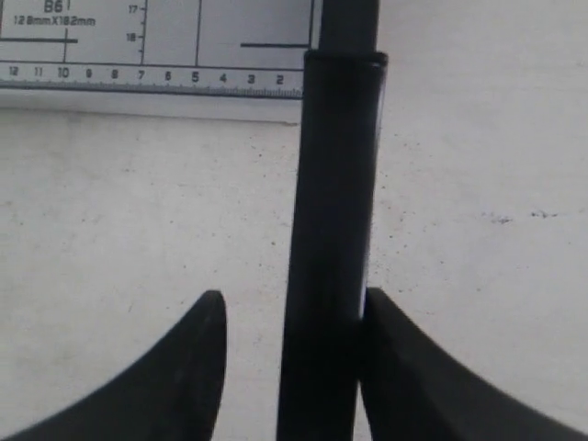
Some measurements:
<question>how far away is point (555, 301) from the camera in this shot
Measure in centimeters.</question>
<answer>17.5 centimeters</answer>
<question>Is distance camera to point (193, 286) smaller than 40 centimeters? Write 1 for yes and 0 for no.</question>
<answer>1</answer>
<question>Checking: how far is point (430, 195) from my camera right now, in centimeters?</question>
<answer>18.3 centimeters</answer>
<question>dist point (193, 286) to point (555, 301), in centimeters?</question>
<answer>14.6 centimeters</answer>
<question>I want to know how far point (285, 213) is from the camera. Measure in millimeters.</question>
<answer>193 millimeters</answer>
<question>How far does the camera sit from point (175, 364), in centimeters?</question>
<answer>8.1 centimeters</answer>
